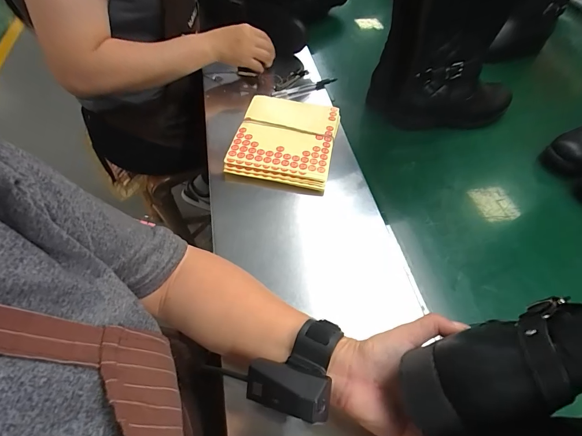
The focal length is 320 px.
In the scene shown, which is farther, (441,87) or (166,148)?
(166,148)

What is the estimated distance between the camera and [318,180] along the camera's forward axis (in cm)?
48.8

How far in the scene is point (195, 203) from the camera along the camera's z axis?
1.186 m

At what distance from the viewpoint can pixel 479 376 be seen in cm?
21.5

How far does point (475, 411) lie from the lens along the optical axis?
21.2 centimetres

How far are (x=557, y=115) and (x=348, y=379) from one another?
5.620ft

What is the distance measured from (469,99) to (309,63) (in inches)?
13.36

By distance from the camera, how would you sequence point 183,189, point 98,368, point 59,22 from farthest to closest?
point 183,189, point 59,22, point 98,368

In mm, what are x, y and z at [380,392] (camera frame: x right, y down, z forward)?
(75, 145, 266)

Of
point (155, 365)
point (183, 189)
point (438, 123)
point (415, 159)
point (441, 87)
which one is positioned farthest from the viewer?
point (183, 189)

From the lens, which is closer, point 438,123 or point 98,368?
point 98,368

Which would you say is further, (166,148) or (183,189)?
(183,189)

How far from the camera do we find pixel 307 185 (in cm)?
49.3

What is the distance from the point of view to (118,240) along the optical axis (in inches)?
10.83

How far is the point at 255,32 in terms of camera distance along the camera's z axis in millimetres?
613

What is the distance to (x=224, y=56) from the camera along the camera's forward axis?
0.608 m

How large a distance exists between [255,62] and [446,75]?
0.349 metres

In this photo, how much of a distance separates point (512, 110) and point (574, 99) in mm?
210

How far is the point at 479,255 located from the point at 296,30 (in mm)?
585

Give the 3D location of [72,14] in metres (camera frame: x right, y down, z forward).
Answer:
(-0.311, -0.290, 0.457)

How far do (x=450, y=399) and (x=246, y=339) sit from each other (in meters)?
0.175

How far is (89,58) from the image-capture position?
0.487 metres

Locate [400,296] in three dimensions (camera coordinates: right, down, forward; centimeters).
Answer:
(15.4, 11.1, 45.4)
